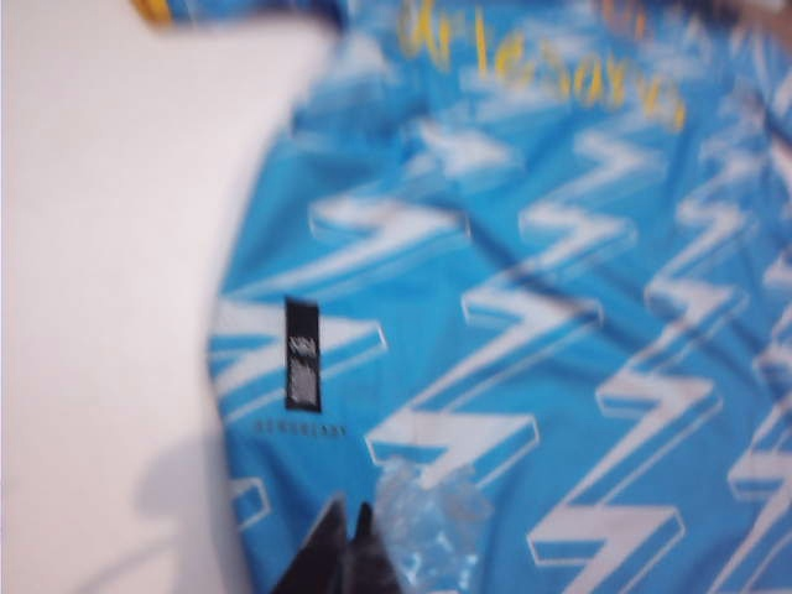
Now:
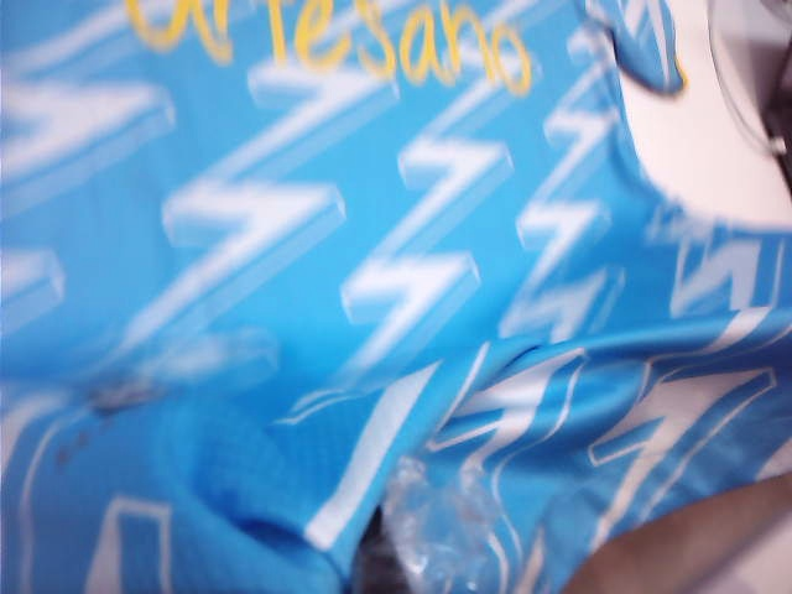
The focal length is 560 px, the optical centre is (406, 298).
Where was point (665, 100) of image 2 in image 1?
out of view
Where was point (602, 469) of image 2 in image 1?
out of view
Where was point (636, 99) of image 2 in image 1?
out of view
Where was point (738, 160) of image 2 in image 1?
out of view
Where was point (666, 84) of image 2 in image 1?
out of view
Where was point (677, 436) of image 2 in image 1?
out of view
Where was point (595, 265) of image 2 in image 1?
out of view
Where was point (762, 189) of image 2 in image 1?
out of view
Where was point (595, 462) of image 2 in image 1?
out of view
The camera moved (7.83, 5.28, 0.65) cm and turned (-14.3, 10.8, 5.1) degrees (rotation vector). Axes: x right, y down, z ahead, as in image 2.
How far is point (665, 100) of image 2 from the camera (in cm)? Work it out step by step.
In image 1: out of view, so can't triangulate
Depth ≈ 51.7 cm
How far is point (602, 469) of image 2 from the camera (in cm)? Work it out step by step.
In image 1: out of view, so can't triangulate
Depth ≈ 27.3 cm
